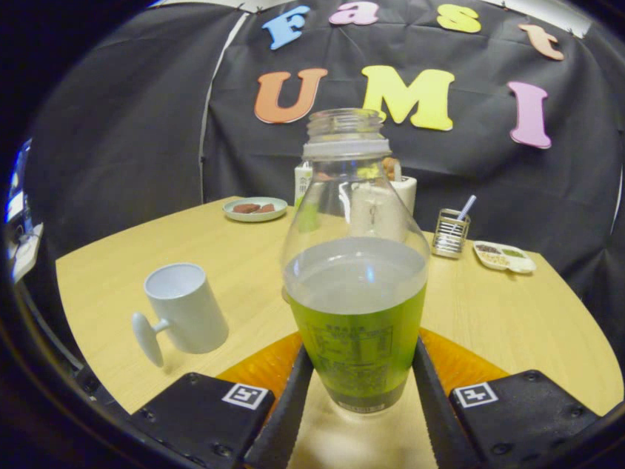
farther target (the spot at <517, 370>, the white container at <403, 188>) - The white container at <403, 188>.
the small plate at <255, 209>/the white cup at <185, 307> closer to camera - The white cup.
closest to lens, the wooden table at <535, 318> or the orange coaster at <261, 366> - The orange coaster.
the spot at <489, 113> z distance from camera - 20 inches.
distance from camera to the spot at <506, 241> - 23 inches.
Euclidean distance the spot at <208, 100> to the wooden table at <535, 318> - 58 inches.
